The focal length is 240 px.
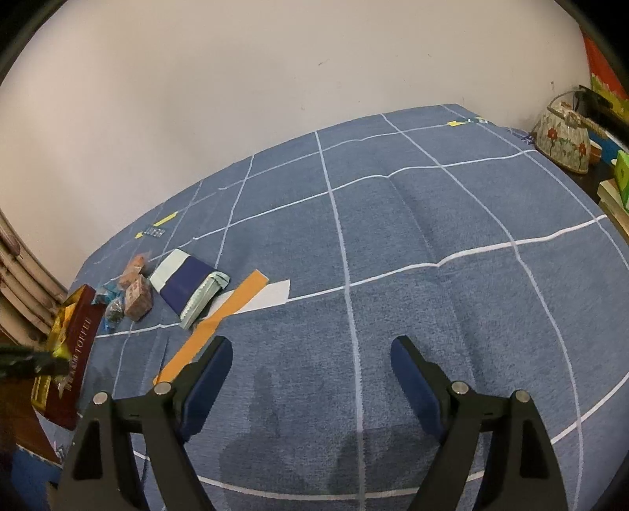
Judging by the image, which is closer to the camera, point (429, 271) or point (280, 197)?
point (429, 271)

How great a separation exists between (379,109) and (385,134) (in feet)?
0.390

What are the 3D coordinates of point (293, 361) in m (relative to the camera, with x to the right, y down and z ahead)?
(-0.009, 0.053, 0.135)

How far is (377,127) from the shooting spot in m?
0.324

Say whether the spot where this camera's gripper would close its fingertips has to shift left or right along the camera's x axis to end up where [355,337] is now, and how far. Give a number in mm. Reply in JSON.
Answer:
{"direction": "right", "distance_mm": 25}

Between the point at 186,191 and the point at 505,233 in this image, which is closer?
the point at 505,233

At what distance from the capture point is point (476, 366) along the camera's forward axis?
0.093 metres

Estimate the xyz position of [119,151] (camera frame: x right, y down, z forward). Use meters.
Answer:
(-0.442, -0.279, 0.378)

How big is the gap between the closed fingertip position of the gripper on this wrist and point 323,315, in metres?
0.023

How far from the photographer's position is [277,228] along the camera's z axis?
22.9 centimetres

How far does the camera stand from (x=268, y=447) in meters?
0.104

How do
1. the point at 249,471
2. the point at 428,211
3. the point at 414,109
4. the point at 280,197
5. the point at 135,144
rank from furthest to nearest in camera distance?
the point at 135,144 > the point at 414,109 > the point at 280,197 > the point at 428,211 > the point at 249,471

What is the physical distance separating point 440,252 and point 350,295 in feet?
0.224

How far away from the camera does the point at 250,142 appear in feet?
1.346

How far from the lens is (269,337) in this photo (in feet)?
0.500

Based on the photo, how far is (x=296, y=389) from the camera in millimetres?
123

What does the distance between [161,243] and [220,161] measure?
0.216 meters

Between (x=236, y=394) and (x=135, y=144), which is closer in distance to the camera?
(x=236, y=394)

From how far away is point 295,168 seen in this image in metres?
0.313

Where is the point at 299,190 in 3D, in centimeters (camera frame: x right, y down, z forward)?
(-1.2, -9.2, 26.4)

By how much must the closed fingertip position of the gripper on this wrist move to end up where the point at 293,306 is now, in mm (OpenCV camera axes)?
(-12, -13, 33)

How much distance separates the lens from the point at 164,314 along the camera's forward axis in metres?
0.211

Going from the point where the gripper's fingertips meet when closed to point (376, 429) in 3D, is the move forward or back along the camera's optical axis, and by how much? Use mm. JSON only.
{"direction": "back", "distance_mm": 35}

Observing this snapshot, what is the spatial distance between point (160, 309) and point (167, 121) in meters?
0.390

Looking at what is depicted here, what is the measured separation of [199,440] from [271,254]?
15.8 centimetres

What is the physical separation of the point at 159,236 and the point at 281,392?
36.1 centimetres

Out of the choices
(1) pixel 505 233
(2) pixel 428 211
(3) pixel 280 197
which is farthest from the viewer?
(3) pixel 280 197
